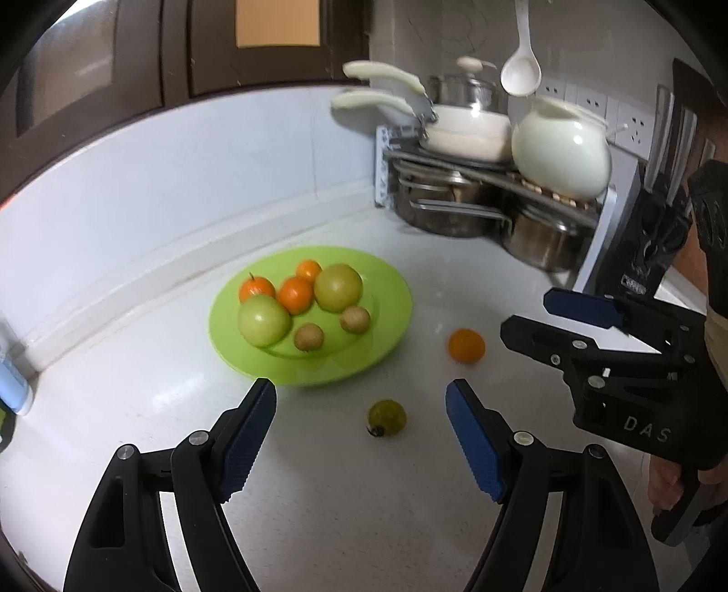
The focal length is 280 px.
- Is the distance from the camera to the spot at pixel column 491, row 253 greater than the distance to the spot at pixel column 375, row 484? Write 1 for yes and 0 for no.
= 1
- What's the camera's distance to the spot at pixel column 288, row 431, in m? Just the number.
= 0.20
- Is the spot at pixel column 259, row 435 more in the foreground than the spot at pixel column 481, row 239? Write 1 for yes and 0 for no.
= 1
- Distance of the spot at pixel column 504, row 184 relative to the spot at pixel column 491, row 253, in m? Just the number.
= 0.12
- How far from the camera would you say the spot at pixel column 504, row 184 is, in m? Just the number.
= 0.32
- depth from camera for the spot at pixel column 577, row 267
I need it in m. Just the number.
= 0.36
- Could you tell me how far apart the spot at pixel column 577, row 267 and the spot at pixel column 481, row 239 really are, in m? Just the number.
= 0.18
